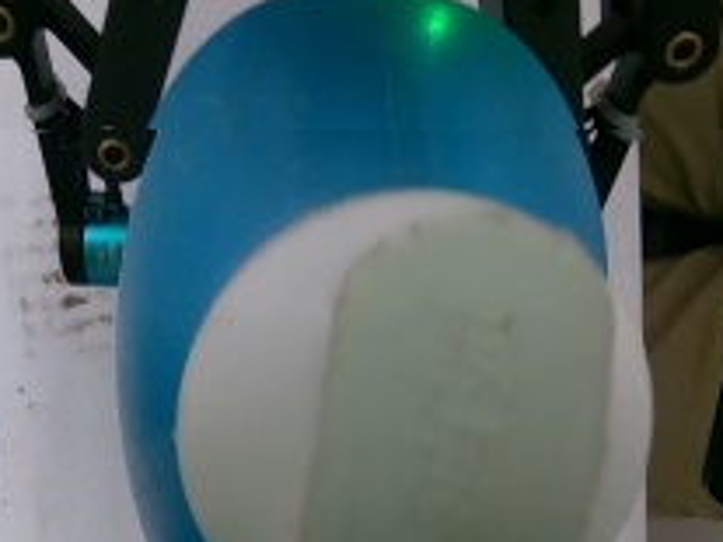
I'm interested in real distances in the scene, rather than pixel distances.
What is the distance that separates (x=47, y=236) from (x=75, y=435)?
86 mm

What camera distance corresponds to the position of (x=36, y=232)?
310 millimetres

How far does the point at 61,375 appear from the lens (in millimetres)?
310

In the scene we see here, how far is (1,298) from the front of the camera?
30.8cm

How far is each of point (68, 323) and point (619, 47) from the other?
25.3 centimetres

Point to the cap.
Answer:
(413,431)

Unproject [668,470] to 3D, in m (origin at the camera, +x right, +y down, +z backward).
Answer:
(0.178, 0.117, -0.455)

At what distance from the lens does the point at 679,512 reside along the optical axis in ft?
1.537

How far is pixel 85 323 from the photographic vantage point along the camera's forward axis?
311mm

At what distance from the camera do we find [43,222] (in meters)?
0.310

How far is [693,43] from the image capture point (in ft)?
0.411

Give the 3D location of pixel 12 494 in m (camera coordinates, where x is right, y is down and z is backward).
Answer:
(-0.151, 0.097, -0.308)

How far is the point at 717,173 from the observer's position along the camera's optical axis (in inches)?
19.10
